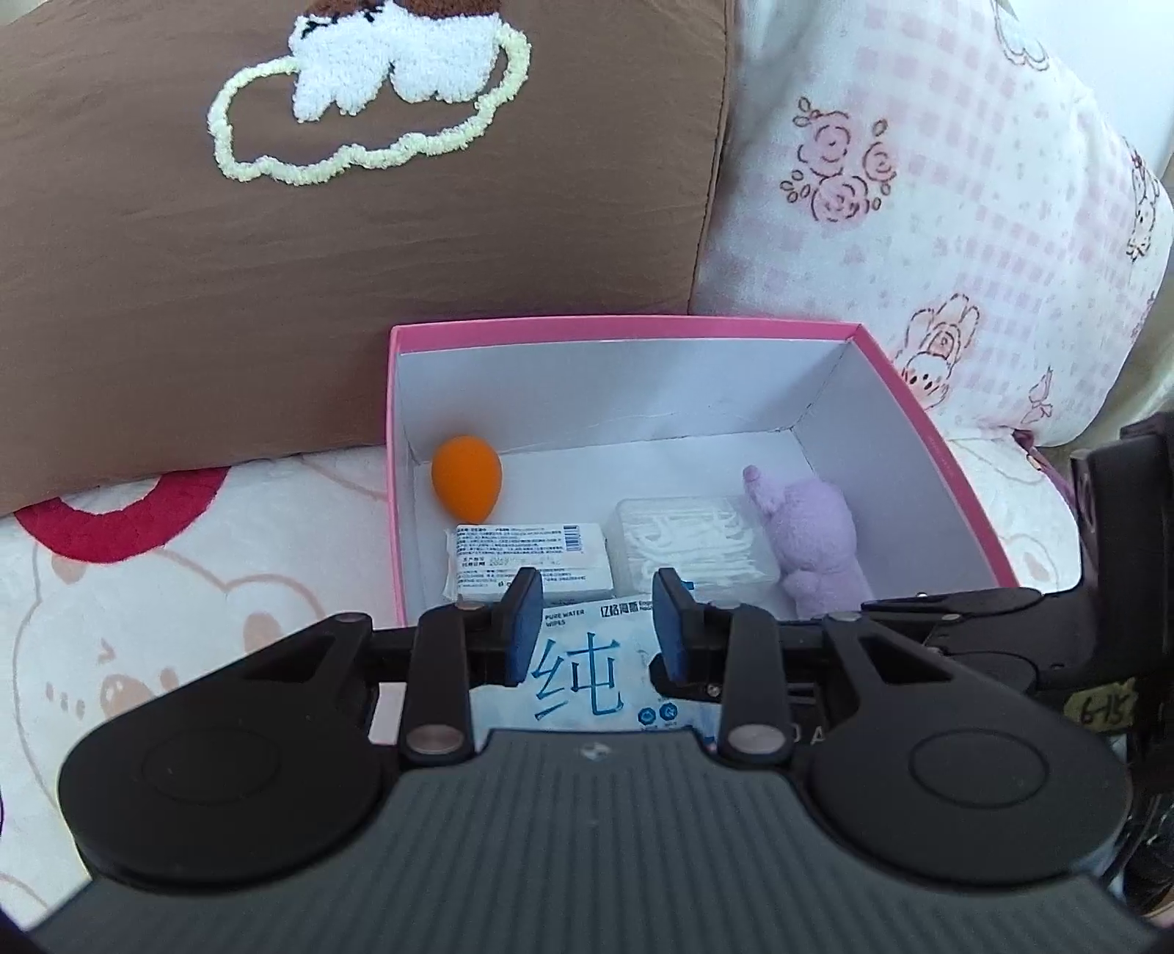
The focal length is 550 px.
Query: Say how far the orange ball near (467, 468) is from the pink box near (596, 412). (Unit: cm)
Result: 8.6 cm
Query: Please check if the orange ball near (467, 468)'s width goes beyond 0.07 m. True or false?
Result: false
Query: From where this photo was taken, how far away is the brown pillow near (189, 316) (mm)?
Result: About 214 mm.
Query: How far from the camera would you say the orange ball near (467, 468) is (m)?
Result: It's 0.291 m away.
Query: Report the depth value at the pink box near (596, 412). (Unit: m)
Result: That's 0.329 m.
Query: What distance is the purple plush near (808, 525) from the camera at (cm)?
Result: Somewhere near 29.5 cm.
